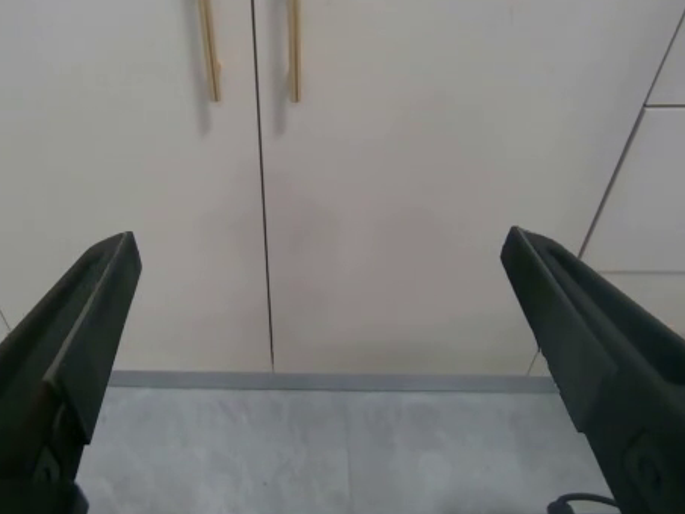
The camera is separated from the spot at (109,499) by 0.66 m.
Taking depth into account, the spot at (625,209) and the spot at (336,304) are 0.34 m apart.
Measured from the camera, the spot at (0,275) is 0.57 m away.
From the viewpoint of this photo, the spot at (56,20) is 0.40 m away.
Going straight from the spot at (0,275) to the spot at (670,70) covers 0.75 m.
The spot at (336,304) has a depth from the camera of 0.64 m.
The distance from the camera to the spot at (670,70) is 0.48 m.
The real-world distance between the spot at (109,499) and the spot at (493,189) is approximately 0.65 m.
